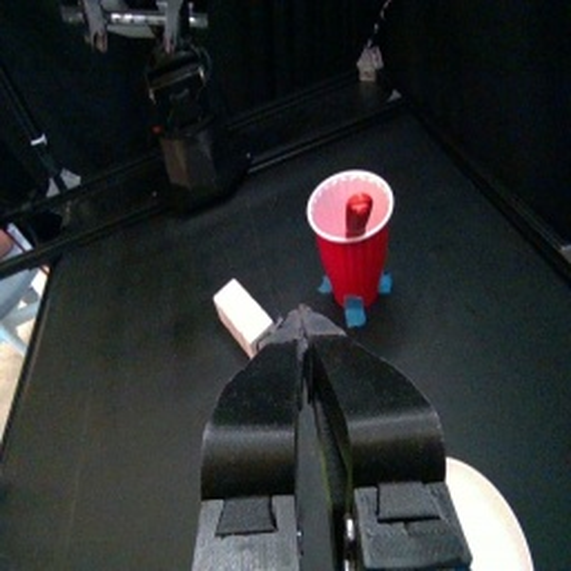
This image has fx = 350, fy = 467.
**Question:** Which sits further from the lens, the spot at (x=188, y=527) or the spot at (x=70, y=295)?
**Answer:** spot at (x=70, y=295)

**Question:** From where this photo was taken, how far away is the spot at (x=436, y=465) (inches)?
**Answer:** 2.8

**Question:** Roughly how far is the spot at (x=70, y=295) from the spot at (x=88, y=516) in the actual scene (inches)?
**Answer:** 12.8

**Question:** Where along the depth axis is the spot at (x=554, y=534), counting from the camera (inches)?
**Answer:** 11.5

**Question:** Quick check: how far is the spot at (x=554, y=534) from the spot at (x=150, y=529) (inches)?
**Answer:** 14.7

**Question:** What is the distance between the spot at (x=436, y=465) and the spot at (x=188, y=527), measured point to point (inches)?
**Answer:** 13.7

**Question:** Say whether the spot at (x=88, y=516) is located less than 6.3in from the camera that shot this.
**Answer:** no

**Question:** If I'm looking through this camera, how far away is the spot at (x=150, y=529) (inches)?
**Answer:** 14.1

